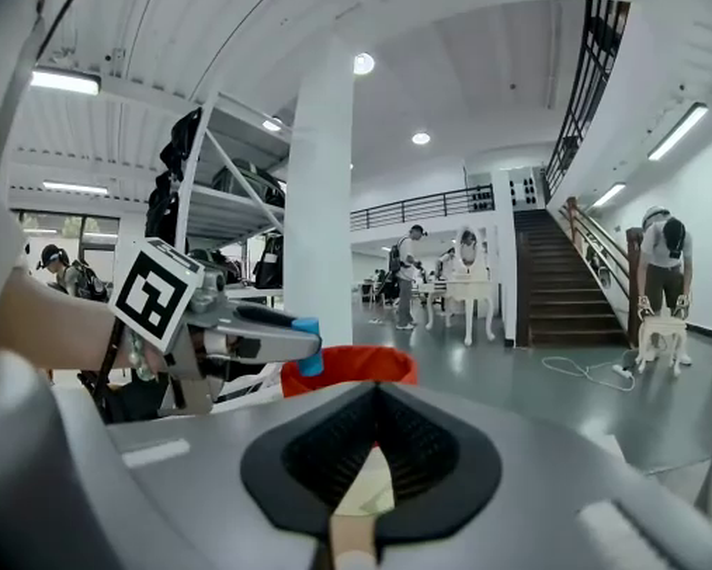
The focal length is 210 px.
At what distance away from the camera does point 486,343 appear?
7.380 feet

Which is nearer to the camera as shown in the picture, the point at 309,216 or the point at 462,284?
the point at 309,216

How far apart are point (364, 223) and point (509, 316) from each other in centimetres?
627.5

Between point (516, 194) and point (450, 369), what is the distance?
752.9cm

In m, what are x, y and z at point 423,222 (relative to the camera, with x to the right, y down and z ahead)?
(2.091, -1.964, 6.247)

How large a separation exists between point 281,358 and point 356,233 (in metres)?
7.61

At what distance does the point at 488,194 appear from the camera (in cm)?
576.1

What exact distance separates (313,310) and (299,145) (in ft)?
2.67

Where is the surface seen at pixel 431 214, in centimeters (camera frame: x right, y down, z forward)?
(243.7, -231.2, 638.3)

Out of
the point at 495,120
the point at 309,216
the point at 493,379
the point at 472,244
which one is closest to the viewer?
the point at 309,216

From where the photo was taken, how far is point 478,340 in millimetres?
2422

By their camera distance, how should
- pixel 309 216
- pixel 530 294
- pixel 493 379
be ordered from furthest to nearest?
pixel 530 294, pixel 493 379, pixel 309 216

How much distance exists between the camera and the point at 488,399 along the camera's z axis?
1.19 metres

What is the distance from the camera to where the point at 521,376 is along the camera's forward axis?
1343 millimetres

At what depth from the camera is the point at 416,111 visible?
466.9 centimetres

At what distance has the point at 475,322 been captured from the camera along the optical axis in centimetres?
340.5

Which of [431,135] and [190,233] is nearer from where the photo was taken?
[190,233]

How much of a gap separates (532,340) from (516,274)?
0.83 meters

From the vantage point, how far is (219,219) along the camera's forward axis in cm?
114.4

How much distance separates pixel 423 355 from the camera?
2190 millimetres

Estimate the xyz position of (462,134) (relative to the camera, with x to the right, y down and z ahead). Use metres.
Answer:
(3.166, -4.639, 5.117)

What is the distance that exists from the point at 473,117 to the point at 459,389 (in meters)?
6.90

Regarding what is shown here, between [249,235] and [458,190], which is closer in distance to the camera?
[249,235]
